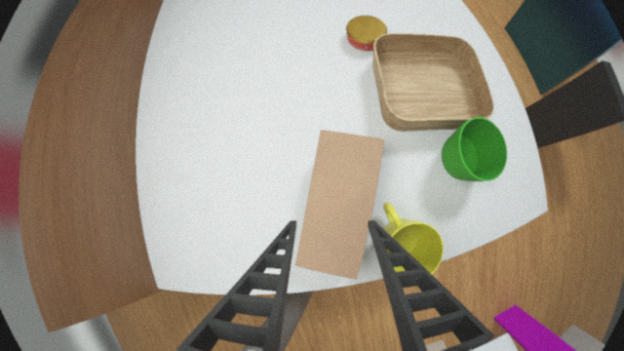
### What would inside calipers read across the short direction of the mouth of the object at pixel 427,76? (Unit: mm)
169

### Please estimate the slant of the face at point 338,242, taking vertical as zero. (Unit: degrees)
90

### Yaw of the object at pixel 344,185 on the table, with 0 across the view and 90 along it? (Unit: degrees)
79

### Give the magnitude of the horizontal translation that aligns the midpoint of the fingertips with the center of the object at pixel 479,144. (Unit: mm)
230

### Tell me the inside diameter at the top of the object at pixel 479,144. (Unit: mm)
92

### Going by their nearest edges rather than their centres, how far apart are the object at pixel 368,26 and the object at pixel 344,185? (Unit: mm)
204

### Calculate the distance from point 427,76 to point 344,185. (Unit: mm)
284

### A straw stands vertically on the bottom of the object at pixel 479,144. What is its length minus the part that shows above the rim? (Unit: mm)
84

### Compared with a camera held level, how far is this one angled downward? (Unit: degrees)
78

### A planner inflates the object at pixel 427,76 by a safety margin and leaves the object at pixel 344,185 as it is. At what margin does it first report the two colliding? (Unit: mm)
50

